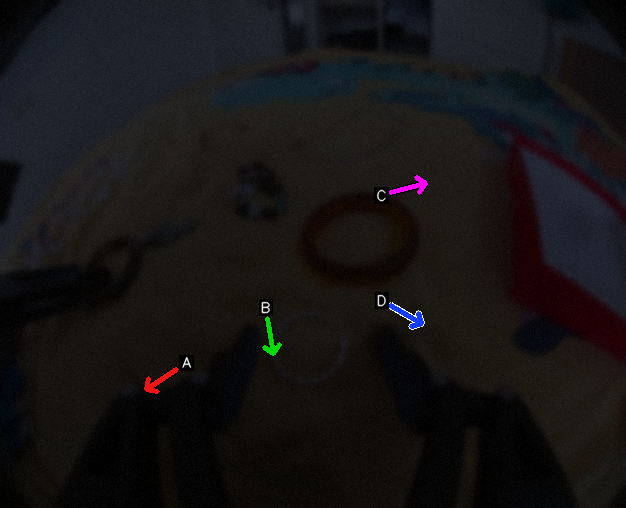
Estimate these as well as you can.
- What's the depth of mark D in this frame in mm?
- Approximately 115 millimeters
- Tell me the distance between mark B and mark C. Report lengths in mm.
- Approximately 172 millimeters
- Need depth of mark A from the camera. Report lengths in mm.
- Approximately 99 millimeters
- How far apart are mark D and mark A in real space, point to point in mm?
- Approximately 154 millimeters
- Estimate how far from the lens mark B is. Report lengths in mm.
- Approximately 114 millimeters
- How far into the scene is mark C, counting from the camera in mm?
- Approximately 186 millimeters
